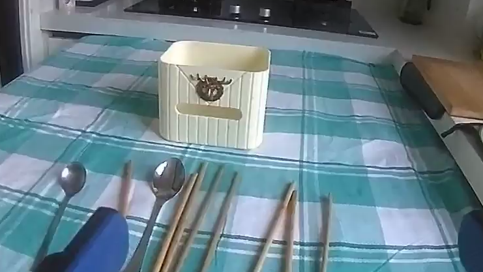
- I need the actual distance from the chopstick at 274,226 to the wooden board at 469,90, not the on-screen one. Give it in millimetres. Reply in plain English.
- The chopstick at 274,226 and the wooden board at 469,90 sit about 493 millimetres from each other.
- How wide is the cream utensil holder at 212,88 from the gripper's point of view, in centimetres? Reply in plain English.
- The physical width of the cream utensil holder at 212,88 comes out to 15.7 centimetres.
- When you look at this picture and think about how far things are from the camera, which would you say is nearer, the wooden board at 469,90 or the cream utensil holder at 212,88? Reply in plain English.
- Of the wooden board at 469,90 and the cream utensil holder at 212,88, the shallower in depth is the cream utensil holder.
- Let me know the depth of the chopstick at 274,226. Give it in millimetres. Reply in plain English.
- The chopstick at 274,226 sits 441 millimetres from the camera.
